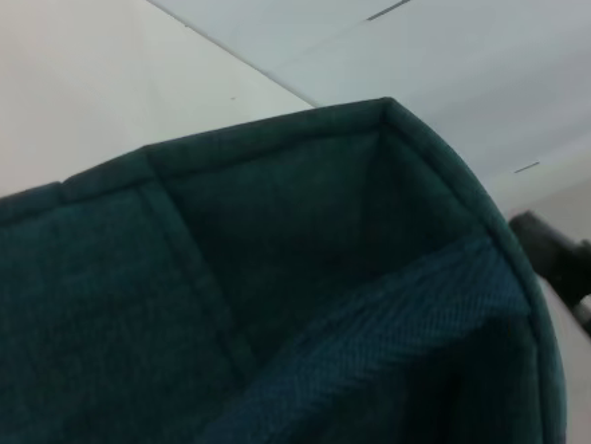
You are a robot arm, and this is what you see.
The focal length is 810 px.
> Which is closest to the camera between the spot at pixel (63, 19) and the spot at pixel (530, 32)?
spot at pixel (63, 19)
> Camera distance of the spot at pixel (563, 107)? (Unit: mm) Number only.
1040
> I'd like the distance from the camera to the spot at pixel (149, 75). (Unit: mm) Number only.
514
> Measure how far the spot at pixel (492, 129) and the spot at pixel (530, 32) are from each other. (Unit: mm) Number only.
264
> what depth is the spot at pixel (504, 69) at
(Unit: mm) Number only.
848
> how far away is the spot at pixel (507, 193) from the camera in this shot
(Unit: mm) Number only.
1408
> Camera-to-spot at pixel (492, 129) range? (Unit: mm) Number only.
1033
